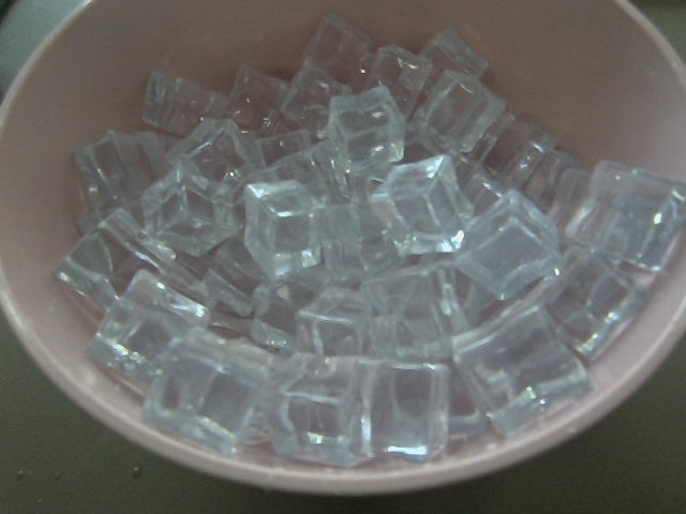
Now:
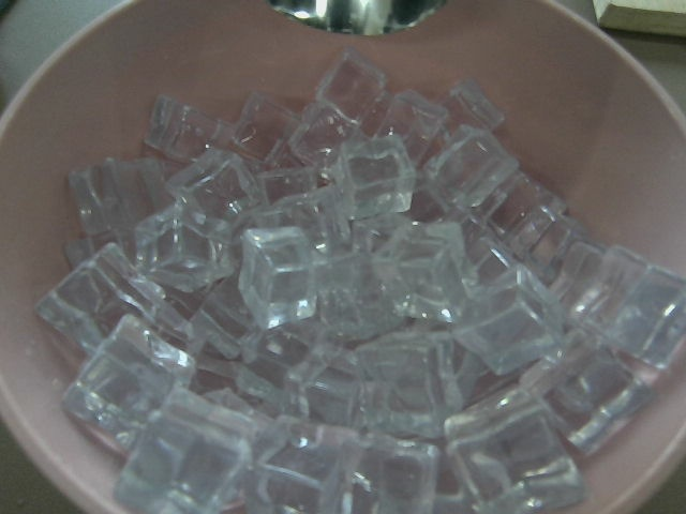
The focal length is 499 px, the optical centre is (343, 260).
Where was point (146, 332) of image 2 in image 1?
[160, 285]
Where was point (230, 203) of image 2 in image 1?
[230, 172]
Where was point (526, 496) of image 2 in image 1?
[537, 397]
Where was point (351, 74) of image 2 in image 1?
[334, 38]
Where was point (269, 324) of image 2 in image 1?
[277, 273]
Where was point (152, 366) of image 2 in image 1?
[169, 315]
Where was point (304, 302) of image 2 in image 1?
[309, 252]
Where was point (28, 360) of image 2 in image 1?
[52, 315]
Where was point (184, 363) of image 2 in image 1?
[201, 314]
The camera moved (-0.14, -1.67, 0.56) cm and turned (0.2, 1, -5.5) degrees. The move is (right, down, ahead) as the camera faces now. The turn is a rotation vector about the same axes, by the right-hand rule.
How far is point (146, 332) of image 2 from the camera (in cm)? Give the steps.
Match in image 1: (160, 285)
Lens distortion: small
With the camera's turn undone = (160, 285) rotated by (-0.2, -1, 5.5) degrees = (148, 269)
Shift in y = 269 − 332 = -63 px
Pixels from centre = 269 − 260 = 9 px
Depth = (focal length × move down − pixels from centre × move ahead) / shift = (499 × (-1.67) − 9 × 0.56) / (-63) = (-833.33 − 5.04) / (-63) = -838.37 / (-63) = 13.3 cm
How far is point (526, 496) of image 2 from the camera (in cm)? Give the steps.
Match in image 1: (537, 397)
Lens distortion: small
With the camera's turn undone = (537, 397) rotated by (-0.2, -1, 5.5) degrees = (513, 415)
Shift in y = 415 − 496 = -81 px
Pixels from centre = 415 − 260 = 155 px
Depth = (focal length × move down − pixels from centre × move ahead) / shift = (499 × (-1.67) − 155 × 0.56) / (-81) = (-833.33 − 86.8) / (-81) = -920.13 / (-81) = 11.4 cm
